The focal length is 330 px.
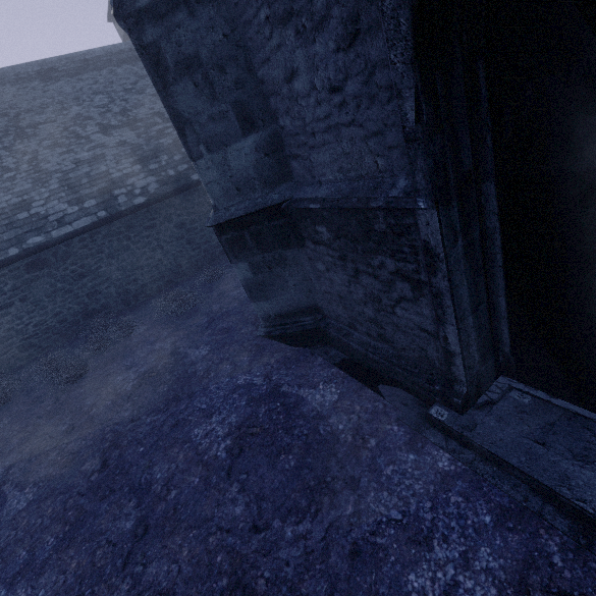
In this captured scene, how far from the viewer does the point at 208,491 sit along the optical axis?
390 centimetres

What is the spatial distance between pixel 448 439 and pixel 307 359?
250 centimetres

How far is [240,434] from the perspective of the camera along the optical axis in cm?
447

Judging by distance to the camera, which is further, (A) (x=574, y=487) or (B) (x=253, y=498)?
(B) (x=253, y=498)

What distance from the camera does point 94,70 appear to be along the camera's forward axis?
13821mm

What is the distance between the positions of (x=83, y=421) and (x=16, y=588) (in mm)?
2751

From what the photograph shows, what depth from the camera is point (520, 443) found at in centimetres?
286

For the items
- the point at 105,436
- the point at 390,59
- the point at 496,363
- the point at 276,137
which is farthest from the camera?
the point at 105,436

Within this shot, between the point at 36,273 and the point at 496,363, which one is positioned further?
the point at 36,273

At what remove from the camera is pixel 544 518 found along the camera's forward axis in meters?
2.52

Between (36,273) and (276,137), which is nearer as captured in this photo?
(276,137)

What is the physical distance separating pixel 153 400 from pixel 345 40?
19.5 ft

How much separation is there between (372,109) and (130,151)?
11597 millimetres

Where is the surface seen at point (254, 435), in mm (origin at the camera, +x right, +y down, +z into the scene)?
(-570, 1811, 4373)

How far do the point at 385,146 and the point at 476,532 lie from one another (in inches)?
129

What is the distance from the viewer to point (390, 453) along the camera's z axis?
3451mm

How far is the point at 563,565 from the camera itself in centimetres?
228

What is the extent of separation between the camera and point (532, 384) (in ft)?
10.6

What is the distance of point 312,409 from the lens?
4.39 m

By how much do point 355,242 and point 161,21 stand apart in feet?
11.1

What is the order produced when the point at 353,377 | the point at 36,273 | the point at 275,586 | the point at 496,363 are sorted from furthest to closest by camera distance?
the point at 36,273 → the point at 353,377 → the point at 496,363 → the point at 275,586

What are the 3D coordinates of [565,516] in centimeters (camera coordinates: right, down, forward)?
(206, 167, 248)

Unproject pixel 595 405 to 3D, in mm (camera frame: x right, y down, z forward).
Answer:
(2603, 943, 2789)
